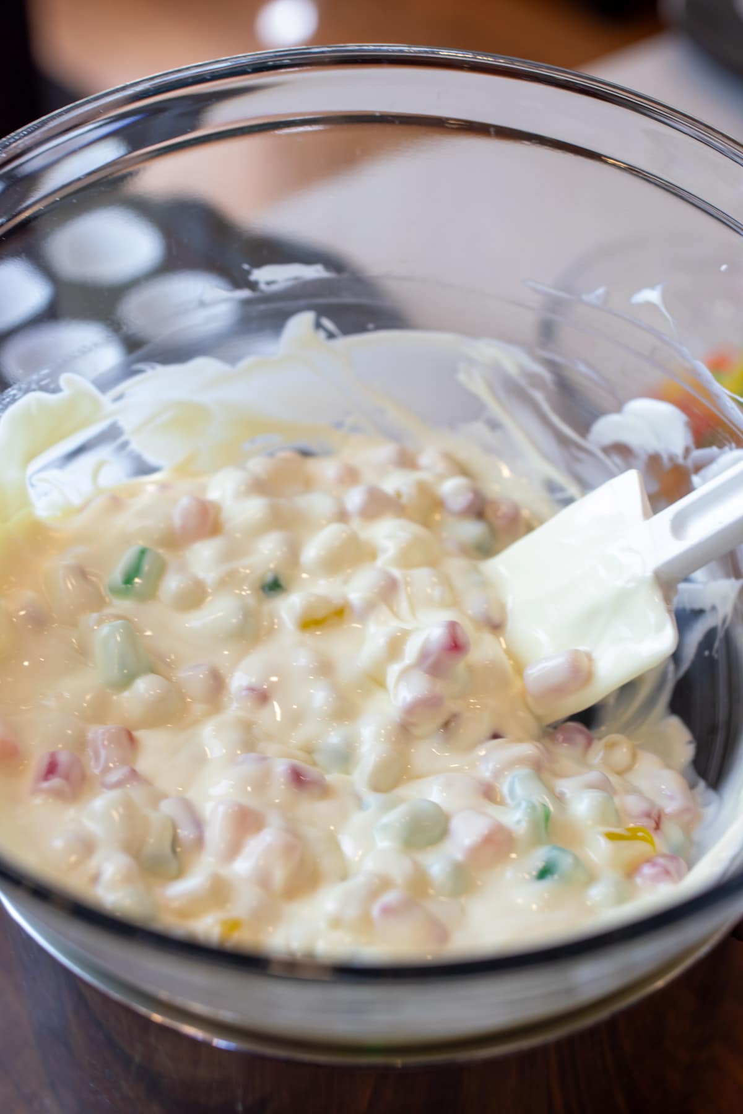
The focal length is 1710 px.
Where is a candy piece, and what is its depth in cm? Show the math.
Location: (412, 824)
Edge pixels: (374, 832), (446, 819)
Size in the image = √((446 − 374)² + (832 − 819)²) = 73 px
Real size ≈ 1.7 cm
Depth = focal length × real size ÷ size in the image = 1710 × 1.7 ÷ 73 = 39.8 cm
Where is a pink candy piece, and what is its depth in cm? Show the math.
Location: (407, 921)
Edge pixels: (374, 905), (446, 941)
Size in the image = √((446 − 374)² + (941 − 905)²) = 80 px
Real size ≈ 1.8 cm
Depth = focal length × real size ÷ size in the image = 1710 × 1.8 ÷ 80 = 38.5 cm
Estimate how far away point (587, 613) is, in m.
0.456
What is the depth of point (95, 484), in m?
0.505
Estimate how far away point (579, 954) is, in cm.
31.7
